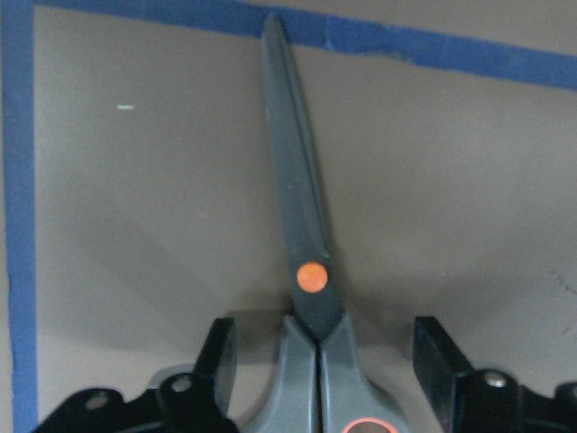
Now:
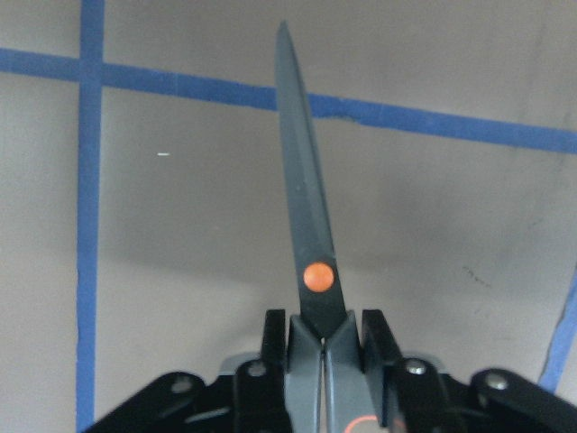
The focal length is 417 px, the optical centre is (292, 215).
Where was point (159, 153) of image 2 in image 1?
[119, 106]
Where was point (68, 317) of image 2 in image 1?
out of view
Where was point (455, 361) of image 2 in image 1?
hidden
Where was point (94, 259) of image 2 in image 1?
[30, 258]
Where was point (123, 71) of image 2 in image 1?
out of view
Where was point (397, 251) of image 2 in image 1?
[458, 249]
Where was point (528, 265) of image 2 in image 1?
out of view
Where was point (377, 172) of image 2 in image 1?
[435, 136]
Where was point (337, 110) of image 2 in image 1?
[380, 43]
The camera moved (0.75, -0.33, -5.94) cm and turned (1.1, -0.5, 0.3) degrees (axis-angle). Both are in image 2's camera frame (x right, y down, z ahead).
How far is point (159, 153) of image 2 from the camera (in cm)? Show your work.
Same point in image 1: (119, 106)
Lens distortion: small
Corrected for the turn = (119, 106) rotated by (-1.1, 0.5, -0.3) degrees = (124, 116)
Parallax in y = 116 - 153 = -37 px
Pixels from centre = 116 - 215 = -99 px
Depth = (focal length · move down - pixels from centre · move ahead) / parallax = (417 · (-0.33) - (-99) · (-5.94)) / (-37) = (-137.61 - 588.06) / (-37) = -725.67 / (-37) = 19.6 cm
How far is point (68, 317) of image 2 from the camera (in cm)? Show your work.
Same point in image 1: out of view, so can't triangulate
Depth ≈ 21.1 cm
